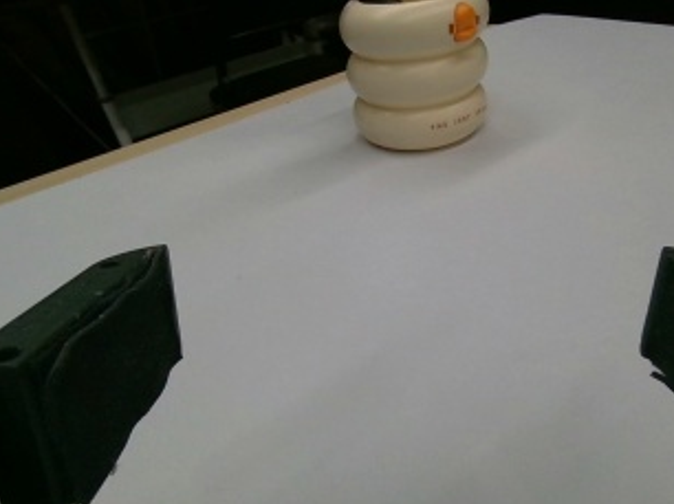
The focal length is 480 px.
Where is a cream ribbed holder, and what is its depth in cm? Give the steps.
Position in the image: (417, 64)
Edges: (346, 73), (483, 73)
Span in pixels = 483 - 346 = 137 px
Real span ≈ 9.6 cm
Depth = focal length × real span / span in pixels = 480 × 9.6 / 137 = 33.6 cm
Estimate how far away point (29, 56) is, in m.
1.398
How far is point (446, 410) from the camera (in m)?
0.180
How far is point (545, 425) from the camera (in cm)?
17.1
